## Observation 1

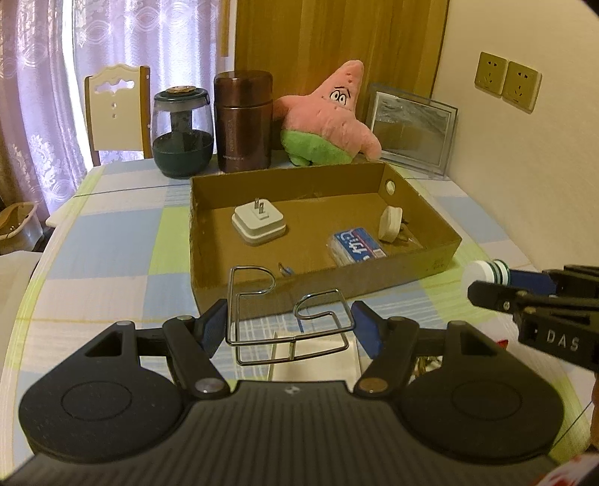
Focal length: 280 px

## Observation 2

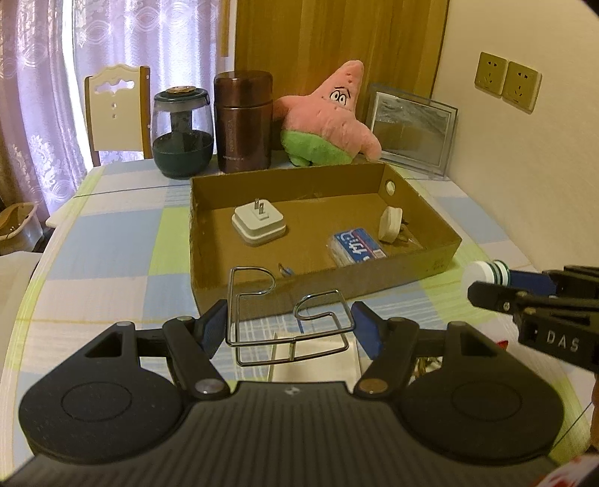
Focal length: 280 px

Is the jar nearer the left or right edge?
left
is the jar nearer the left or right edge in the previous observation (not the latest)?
left
